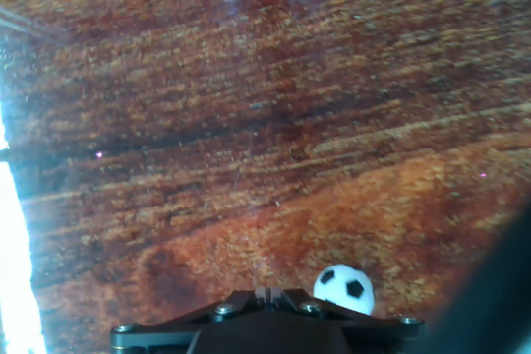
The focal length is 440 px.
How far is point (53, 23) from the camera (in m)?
0.263
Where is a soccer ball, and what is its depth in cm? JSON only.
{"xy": [342, 286], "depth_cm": 26.1}
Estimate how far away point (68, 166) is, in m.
0.271
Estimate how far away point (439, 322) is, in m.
0.286
